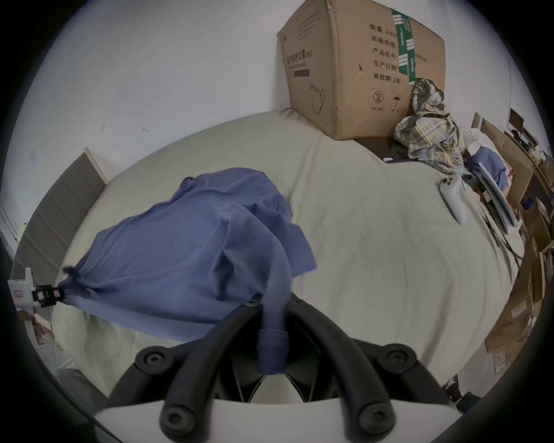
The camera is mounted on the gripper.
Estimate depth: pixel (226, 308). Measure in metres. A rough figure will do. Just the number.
0.17

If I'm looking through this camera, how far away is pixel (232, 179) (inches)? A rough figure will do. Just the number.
13

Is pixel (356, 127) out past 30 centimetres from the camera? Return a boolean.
true

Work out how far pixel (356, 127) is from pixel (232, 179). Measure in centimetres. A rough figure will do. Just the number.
41

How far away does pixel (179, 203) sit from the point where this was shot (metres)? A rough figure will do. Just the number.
0.31

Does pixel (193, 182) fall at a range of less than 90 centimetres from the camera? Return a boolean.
true

